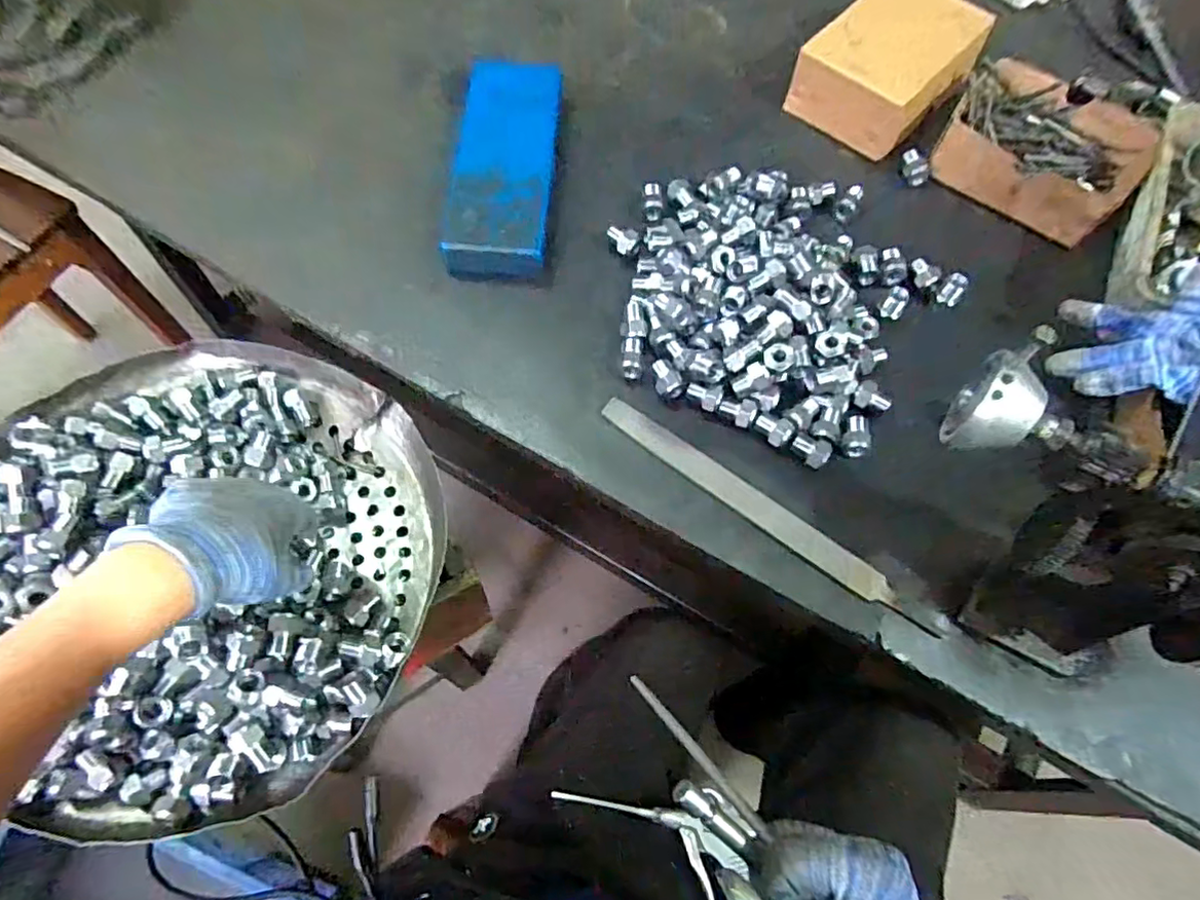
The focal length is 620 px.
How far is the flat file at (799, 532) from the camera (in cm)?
47.6
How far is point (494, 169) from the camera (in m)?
0.558
